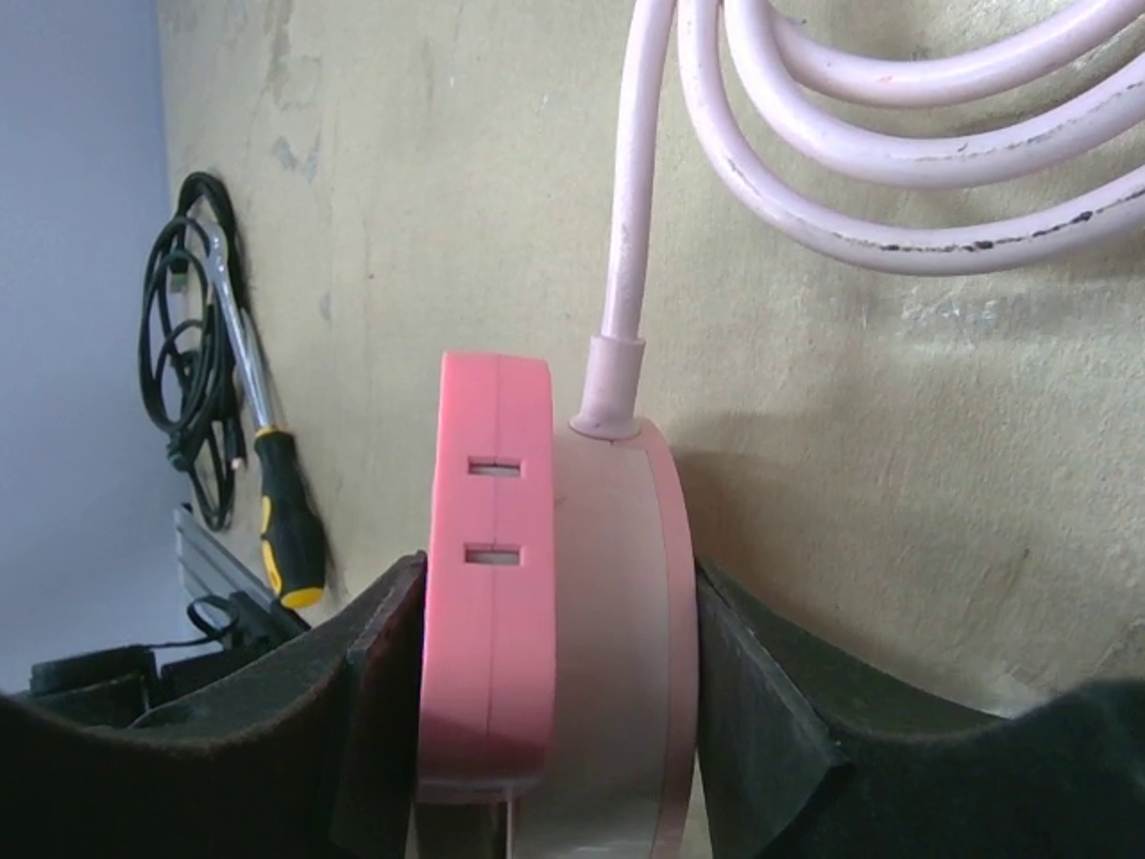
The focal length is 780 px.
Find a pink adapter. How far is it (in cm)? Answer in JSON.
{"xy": [491, 589], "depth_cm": 9.9}
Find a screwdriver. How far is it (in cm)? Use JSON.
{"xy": [296, 553], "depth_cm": 38.9}
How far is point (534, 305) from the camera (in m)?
0.240
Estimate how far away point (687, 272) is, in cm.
18.9
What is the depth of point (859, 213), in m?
0.151
